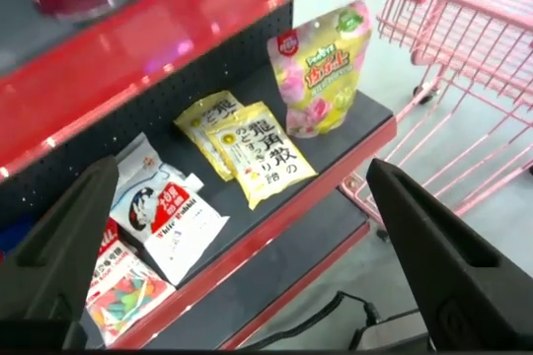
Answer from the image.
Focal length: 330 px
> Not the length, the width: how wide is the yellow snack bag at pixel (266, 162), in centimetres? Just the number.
12.2
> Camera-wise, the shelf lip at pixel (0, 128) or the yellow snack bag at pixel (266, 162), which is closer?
shelf lip
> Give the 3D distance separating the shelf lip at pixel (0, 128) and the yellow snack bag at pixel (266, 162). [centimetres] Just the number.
45.3
